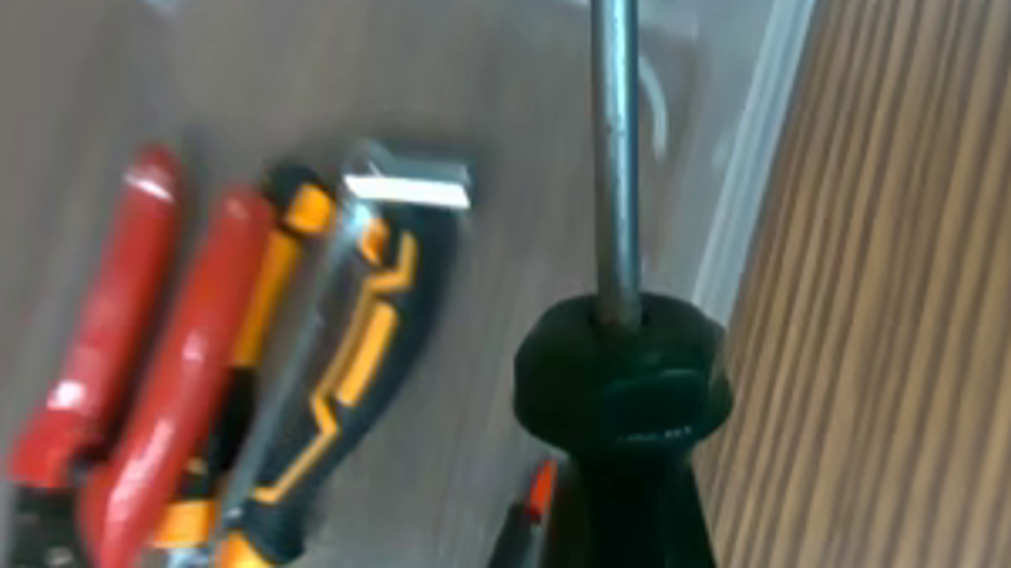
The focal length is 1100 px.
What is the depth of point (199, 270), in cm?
27.2
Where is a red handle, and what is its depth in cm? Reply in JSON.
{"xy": [68, 425], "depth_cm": 27.3}
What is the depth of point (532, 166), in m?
0.30
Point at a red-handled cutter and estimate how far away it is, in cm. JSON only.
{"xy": [89, 502], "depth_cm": 26.7}
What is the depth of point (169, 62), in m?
0.30
